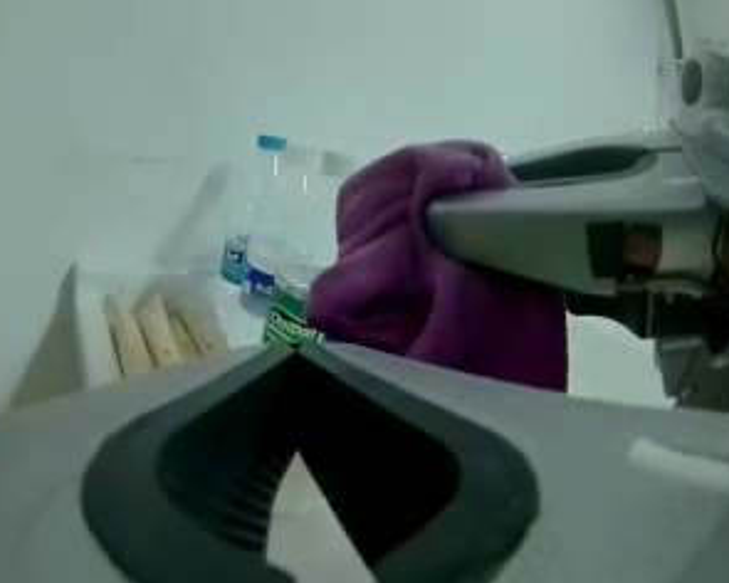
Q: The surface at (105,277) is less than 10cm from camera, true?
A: no
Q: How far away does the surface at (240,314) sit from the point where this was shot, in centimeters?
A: 35.9cm
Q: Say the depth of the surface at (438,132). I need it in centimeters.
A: 61.9cm
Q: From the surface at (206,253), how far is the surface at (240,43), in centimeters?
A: 25.5cm
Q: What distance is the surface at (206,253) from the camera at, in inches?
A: 16.8in
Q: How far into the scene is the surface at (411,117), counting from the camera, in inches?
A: 22.0in
